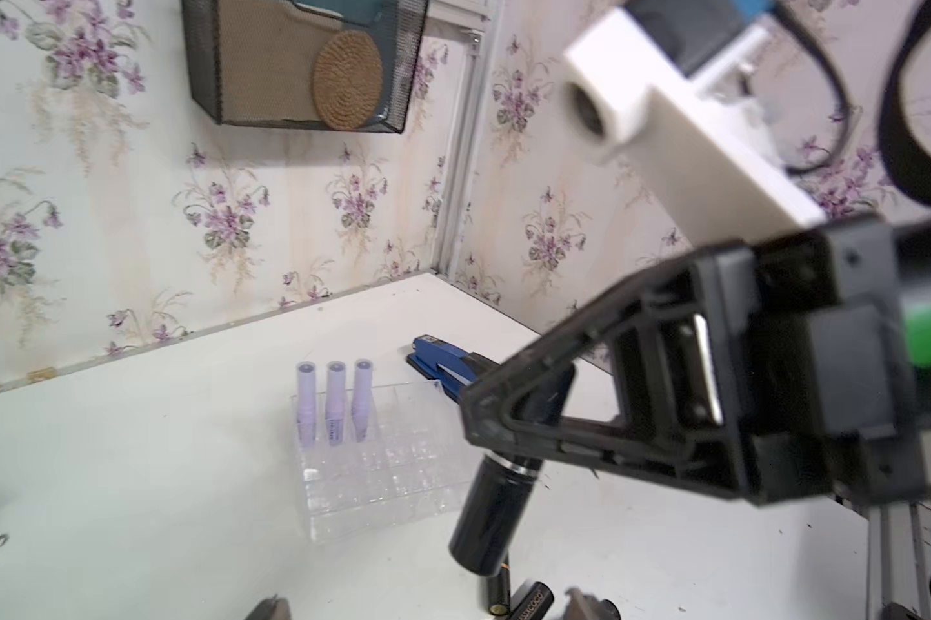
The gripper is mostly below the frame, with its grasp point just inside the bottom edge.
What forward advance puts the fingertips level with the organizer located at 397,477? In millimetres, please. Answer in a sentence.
Moving straight along its axis, the tool tip reaches the level of the organizer located at 397,477 after 277 mm.
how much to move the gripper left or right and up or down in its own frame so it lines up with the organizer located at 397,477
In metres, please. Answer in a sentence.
The sideways and vertical offset from the gripper's axis to the organizer located at 397,477 is 0.033 m left and 0.194 m down.
